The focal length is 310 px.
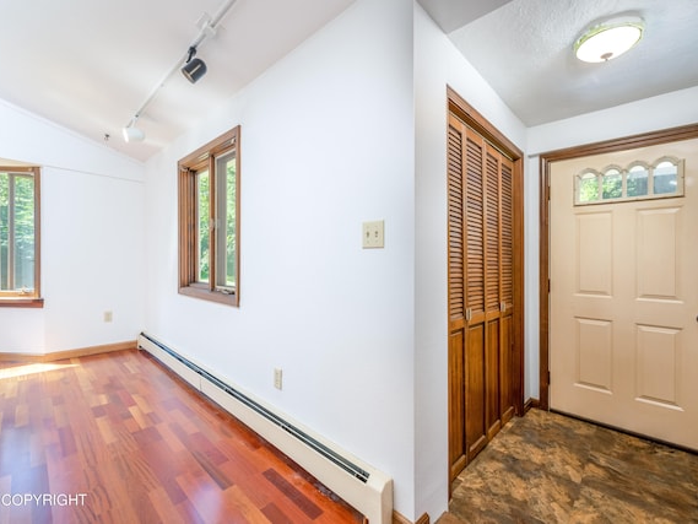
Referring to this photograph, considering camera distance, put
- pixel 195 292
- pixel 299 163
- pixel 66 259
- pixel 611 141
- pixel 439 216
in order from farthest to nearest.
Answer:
1. pixel 66 259
2. pixel 195 292
3. pixel 611 141
4. pixel 299 163
5. pixel 439 216

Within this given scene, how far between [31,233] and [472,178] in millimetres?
4439

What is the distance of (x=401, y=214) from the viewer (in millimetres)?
1290

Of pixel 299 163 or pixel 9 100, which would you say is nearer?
pixel 299 163

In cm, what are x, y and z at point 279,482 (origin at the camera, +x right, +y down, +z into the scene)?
(-35, 110, 156)

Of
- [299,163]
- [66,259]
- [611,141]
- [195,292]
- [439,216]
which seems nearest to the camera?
[439,216]

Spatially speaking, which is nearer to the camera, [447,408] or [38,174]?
[447,408]

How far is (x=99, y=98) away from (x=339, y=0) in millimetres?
2396

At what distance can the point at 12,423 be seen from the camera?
2.06 meters

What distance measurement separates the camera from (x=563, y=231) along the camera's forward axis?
2390 mm

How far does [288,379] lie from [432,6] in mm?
1948

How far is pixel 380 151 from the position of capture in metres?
1.37

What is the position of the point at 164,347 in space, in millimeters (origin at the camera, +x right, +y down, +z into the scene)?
(-1935, 900, 3278)

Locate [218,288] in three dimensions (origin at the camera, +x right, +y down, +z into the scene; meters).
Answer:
(-1.15, 0.24, 2.77)

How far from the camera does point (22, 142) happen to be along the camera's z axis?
10.5ft

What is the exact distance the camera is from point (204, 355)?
271cm

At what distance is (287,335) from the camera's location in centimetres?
185

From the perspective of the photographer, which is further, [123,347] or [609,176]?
[123,347]

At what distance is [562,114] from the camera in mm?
2266

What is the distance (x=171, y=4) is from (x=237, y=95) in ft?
2.39

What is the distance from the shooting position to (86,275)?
3599mm

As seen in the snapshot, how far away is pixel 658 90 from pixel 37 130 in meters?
5.34

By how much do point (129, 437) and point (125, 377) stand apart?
122cm
